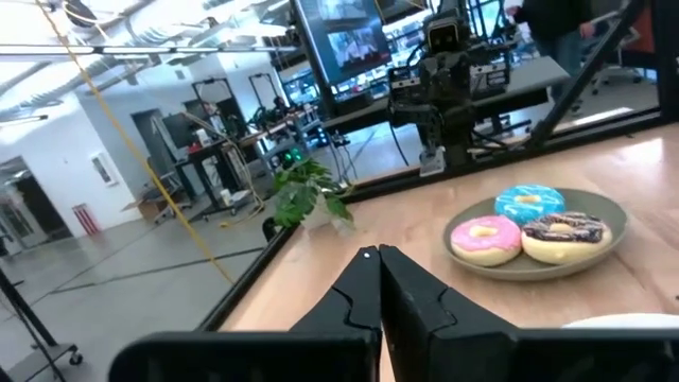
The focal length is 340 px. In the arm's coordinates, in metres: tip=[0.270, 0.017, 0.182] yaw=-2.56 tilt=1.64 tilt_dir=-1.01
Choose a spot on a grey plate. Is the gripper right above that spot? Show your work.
Grey plate: pixel (536, 268)
Spot straight below the gripper: below the picture
Gap right in the picture ≈ 0.140 m
Gap up in the picture ≈ 0.220 m
Picture right, in the arm's axes = (cos(yaw), sin(yaw)) = (cos(-2.56), sin(-2.56)) = (-0.836, -0.549)
Picture up, in the arm's axes = (-sin(yaw), cos(yaw)) = (0.549, -0.836)
Move = gap right × picture right + gap up × picture up = 0.140 × (-0.836, -0.549) + 0.220 × (0.549, -0.836) = (0.004, -0.261) m
Target = tip + move = (0.270, 0.017) + (0.004, -0.261) = (0.274, -0.244) m
Distance to move = √(0.004² + (-0.261)²) = 0.261 m
Lined up (within 0.02 m)? 0.261 ≥ 0.02, so no
